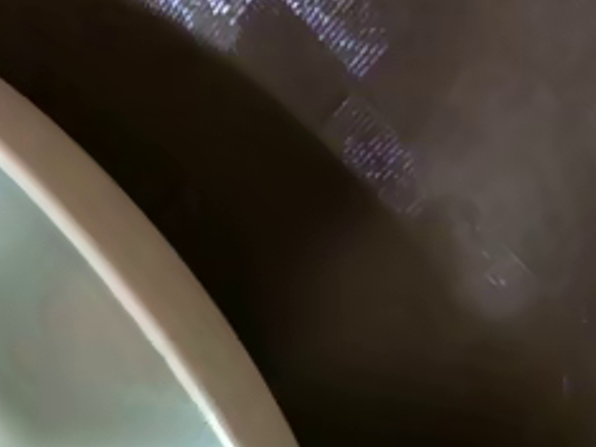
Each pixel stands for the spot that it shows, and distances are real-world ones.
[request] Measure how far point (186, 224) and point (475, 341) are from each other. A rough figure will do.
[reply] Around 3 cm.
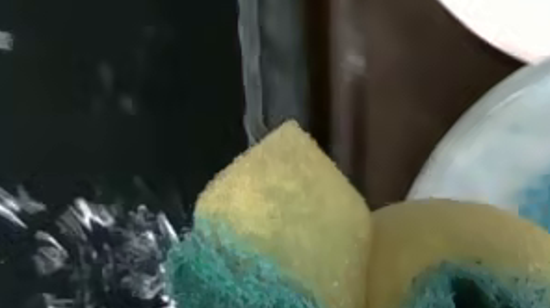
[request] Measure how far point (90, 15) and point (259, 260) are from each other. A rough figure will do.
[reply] Around 16 cm.
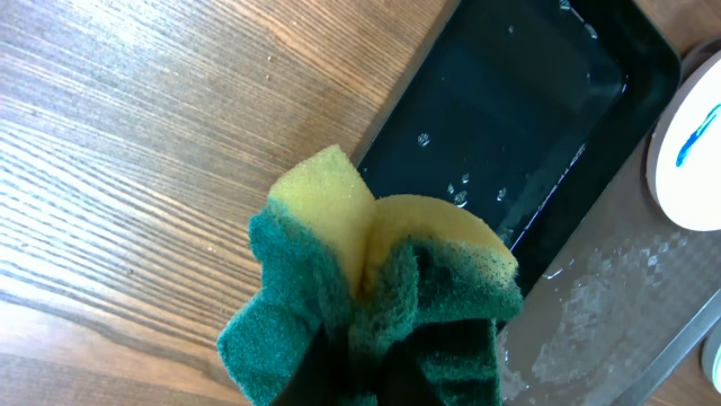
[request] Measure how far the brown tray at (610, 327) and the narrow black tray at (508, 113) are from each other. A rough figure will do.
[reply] Around 28 cm.
